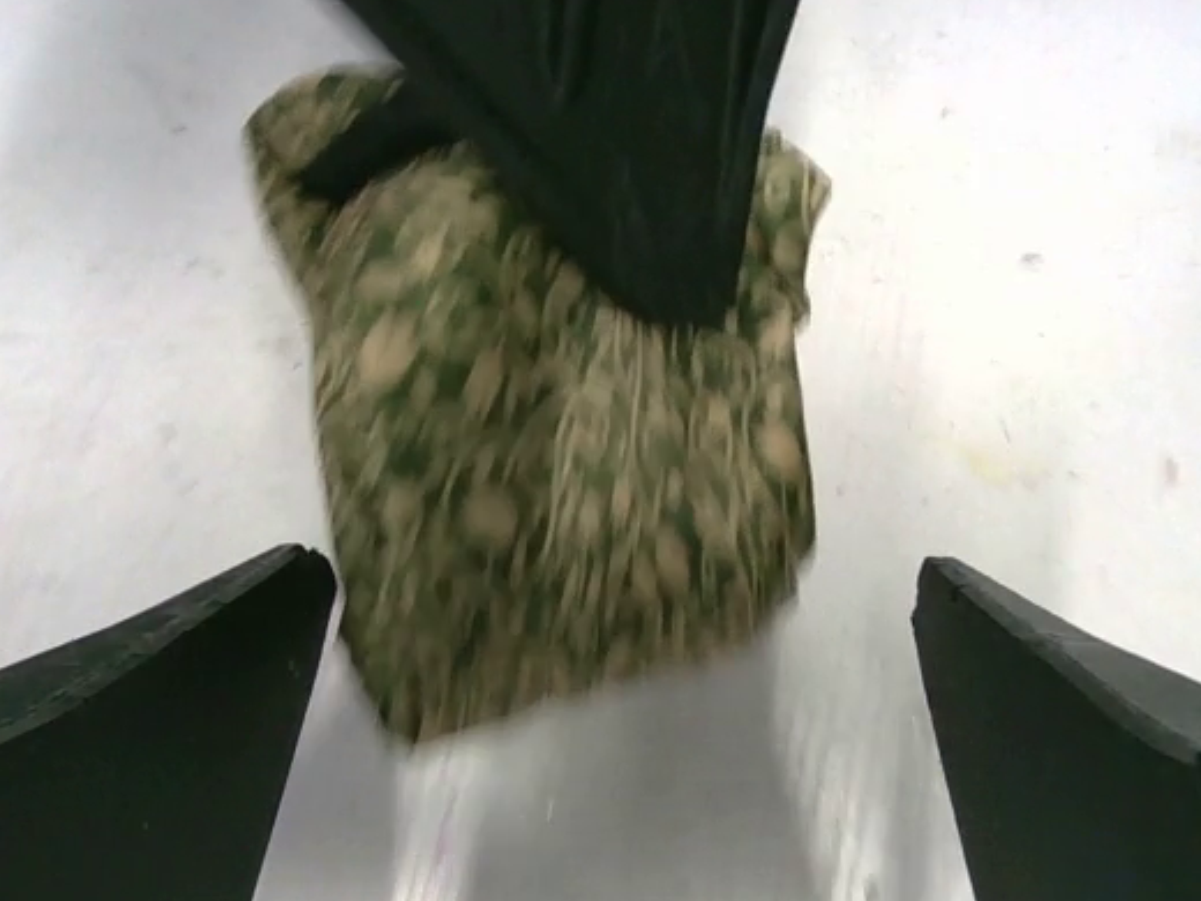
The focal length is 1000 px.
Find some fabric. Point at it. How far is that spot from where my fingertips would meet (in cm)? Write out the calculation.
Where the fingertips would meet: pixel (616, 574), depth ≈ 14.9 cm
Fabric: pixel (564, 447), depth ≈ 11.3 cm
Forward = object depth - fingertip depth = 11.3 - 14.9 = -3.6 cm
Right of the fingertips ≈ -0.5 cm
Down from the fingertips ≈ -1.8 cm
Straight-line distance = sqrt(forward^2 + right^2 + down^2) = sqrt((-3.6)^2 + (-0.5)^2 + (-1.8)^2) = 4.1 cm
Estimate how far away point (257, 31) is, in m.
0.23
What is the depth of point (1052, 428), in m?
0.22
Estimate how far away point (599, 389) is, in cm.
11.5
